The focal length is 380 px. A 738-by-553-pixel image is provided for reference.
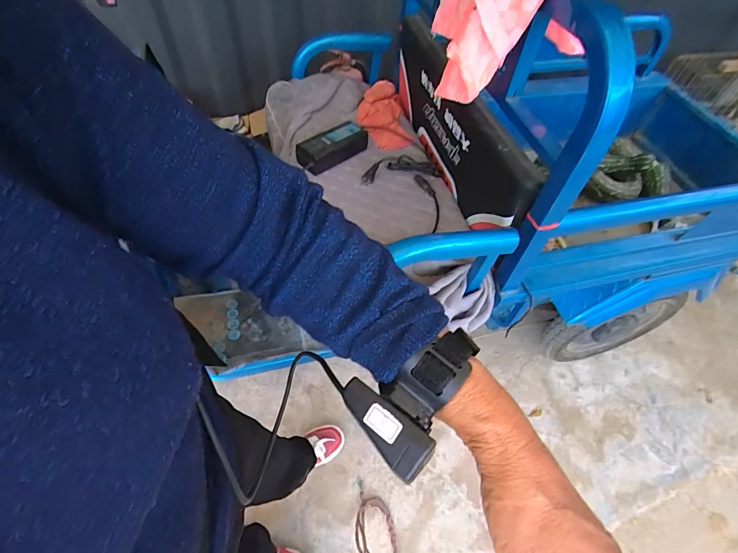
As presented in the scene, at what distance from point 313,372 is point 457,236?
790 mm

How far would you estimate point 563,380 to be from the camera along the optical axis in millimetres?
1297

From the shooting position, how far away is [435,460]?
1.112 meters

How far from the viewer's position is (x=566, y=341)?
1.128 meters

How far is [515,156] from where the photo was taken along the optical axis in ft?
2.193

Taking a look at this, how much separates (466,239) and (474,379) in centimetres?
44.6

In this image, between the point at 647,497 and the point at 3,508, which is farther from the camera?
the point at 647,497

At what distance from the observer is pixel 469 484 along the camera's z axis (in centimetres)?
107.7

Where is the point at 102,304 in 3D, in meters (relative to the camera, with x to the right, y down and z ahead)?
(-0.112, 0.012, 0.160)

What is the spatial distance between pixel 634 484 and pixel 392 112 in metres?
1.289

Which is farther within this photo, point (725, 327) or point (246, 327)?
point (725, 327)

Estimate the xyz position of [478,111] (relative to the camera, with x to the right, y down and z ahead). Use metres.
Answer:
(0.205, -0.309, 0.714)

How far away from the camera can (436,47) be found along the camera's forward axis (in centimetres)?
90.0

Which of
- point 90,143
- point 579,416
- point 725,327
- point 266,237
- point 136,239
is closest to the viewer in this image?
point 90,143

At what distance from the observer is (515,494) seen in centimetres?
21.2

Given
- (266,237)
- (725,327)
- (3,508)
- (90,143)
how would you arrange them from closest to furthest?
1. (3,508)
2. (90,143)
3. (266,237)
4. (725,327)

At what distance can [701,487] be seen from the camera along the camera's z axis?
110.7cm

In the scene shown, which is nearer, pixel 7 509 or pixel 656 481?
pixel 7 509

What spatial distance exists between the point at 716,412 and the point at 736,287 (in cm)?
59.9

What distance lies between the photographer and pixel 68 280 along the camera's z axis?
14.6cm

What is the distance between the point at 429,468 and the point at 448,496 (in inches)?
3.38

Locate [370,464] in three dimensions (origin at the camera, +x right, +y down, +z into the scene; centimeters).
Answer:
(0.5, 53.9, 109.6)

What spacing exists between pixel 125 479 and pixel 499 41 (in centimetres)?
67.6
